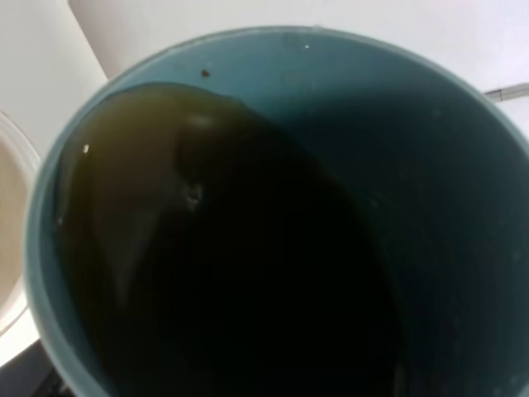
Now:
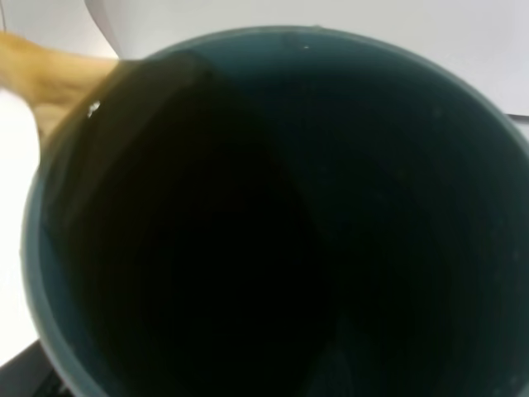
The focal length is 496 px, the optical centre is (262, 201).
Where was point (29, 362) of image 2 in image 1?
on the gripper
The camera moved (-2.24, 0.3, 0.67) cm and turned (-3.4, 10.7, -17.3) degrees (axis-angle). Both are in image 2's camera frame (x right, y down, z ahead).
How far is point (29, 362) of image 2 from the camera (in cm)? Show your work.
In image 1: it moves with the camera, so can't triangulate
Estimated depth ~ 8.4 cm
